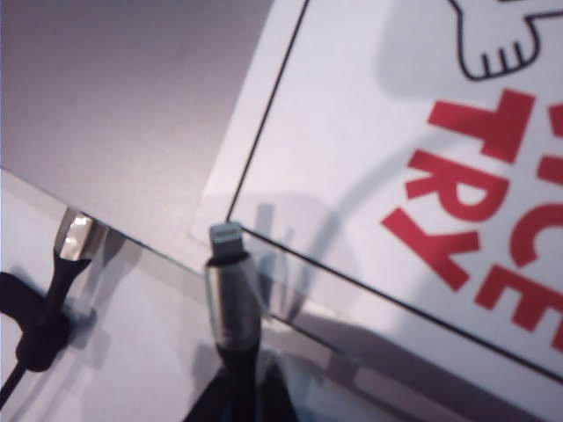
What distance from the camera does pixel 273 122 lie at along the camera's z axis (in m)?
0.089

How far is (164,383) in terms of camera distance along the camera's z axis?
0.391 ft

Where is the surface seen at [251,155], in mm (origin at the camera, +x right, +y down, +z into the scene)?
(-9, -13, 91)

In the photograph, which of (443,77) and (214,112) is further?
(214,112)

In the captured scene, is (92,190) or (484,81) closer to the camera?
(484,81)

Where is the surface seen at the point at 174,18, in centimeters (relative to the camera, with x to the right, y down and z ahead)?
(-2.9, -5.0, 10.3)

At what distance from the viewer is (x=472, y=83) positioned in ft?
0.241

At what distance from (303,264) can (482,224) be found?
1.38 inches

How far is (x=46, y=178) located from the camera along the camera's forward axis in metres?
0.119

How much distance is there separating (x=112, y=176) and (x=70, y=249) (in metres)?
0.031

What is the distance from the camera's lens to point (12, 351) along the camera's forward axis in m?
0.149

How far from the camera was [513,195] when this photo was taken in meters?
0.069

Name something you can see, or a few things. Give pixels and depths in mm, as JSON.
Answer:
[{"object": "black strap", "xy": [62, 264], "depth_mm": 123}]

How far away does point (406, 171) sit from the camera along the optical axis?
7.7 cm

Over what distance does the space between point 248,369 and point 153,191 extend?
50 mm

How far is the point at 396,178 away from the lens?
7.8 cm

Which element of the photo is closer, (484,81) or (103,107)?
(484,81)
